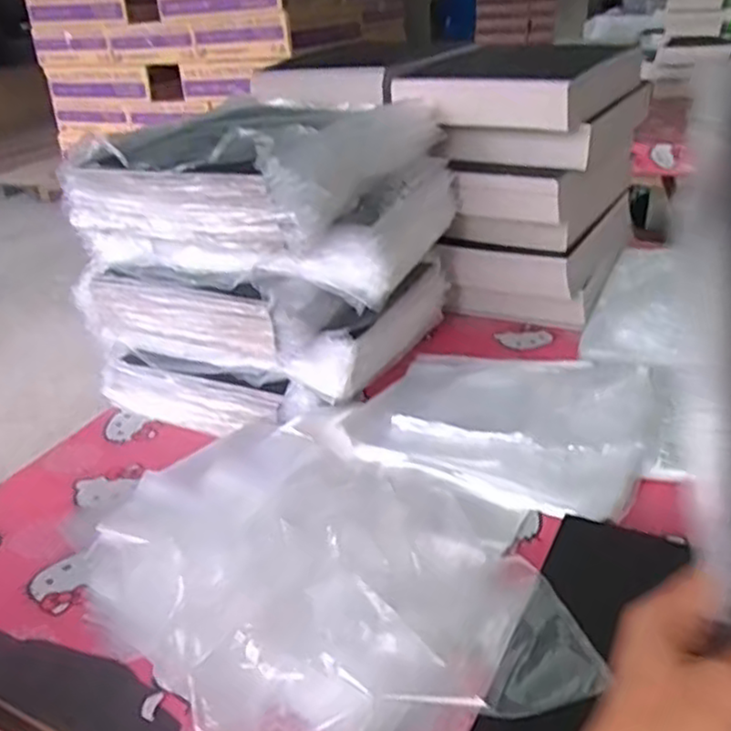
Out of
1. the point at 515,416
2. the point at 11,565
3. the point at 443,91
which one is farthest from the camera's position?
the point at 443,91

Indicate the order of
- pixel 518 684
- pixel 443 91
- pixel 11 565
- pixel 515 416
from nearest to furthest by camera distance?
pixel 518 684 < pixel 11 565 < pixel 515 416 < pixel 443 91

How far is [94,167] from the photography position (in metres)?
0.837

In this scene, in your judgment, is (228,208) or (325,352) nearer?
(228,208)

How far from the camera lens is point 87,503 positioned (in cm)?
80.0

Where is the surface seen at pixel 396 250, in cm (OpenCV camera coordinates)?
(3.6, -13.1, 82.5)

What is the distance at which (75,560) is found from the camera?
0.711 meters

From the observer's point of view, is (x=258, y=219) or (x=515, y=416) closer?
(x=258, y=219)

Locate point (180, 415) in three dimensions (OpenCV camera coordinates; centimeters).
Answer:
(-23.0, 6.2, 90.8)

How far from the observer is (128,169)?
0.785 metres

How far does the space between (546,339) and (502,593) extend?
56.7 centimetres

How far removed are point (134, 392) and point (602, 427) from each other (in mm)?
589

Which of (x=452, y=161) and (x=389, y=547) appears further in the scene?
(x=452, y=161)

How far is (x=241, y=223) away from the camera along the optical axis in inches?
29.48

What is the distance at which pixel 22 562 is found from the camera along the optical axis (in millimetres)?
728

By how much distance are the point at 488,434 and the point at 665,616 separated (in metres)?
0.495

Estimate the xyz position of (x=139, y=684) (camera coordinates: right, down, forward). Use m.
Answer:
(-0.179, 0.253, 0.577)

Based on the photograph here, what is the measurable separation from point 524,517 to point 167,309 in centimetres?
45.4

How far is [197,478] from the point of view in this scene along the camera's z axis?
2.643 ft

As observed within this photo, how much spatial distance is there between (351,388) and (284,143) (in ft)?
0.938

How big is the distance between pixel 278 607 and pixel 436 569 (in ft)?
0.486

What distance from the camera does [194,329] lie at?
85.8 centimetres

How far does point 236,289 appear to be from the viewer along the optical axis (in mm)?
823
